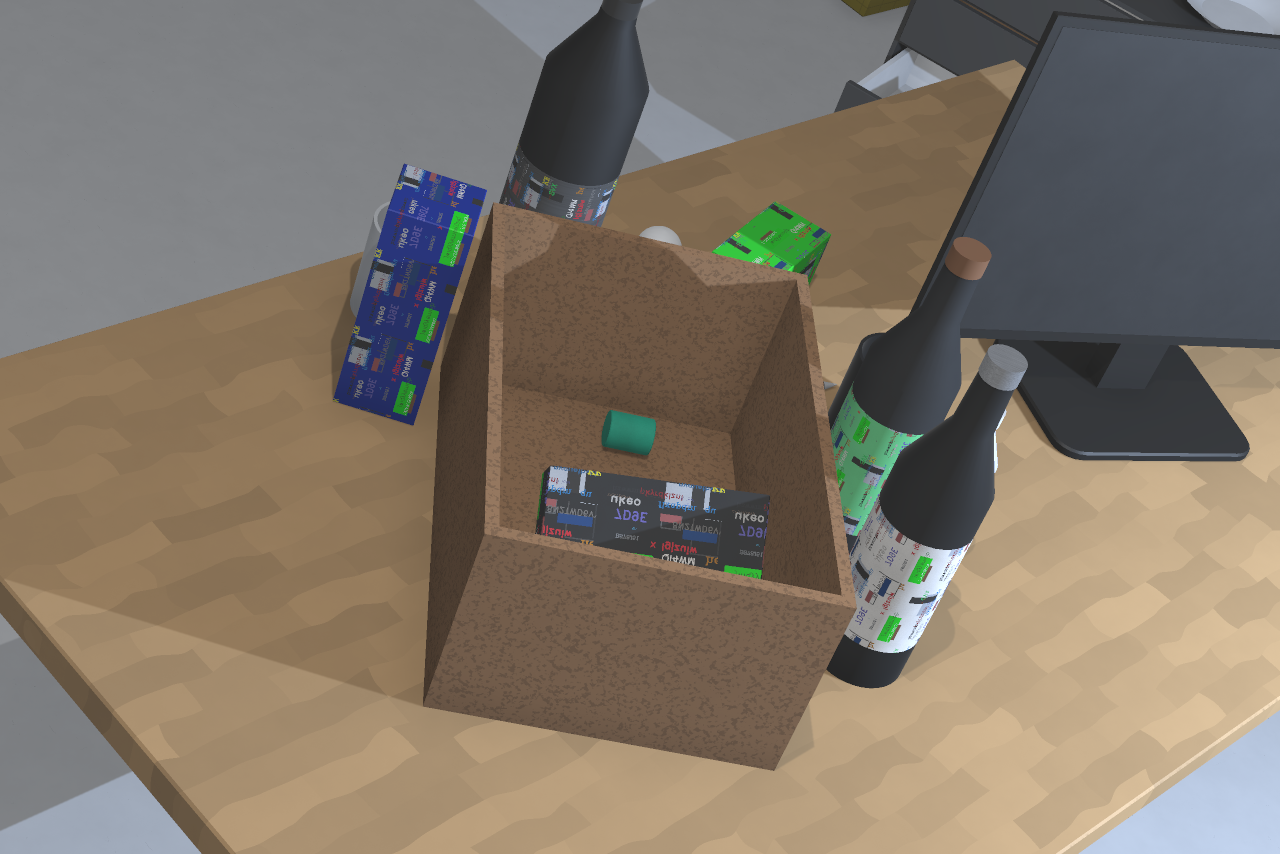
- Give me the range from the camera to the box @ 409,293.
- 176 cm
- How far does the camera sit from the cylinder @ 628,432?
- 187 cm
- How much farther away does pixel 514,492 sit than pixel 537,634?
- 24 cm
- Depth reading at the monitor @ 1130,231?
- 201 cm
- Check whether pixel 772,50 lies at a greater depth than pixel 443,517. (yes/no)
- Yes
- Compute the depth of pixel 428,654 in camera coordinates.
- 164 cm
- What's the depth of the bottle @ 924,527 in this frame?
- 166 cm
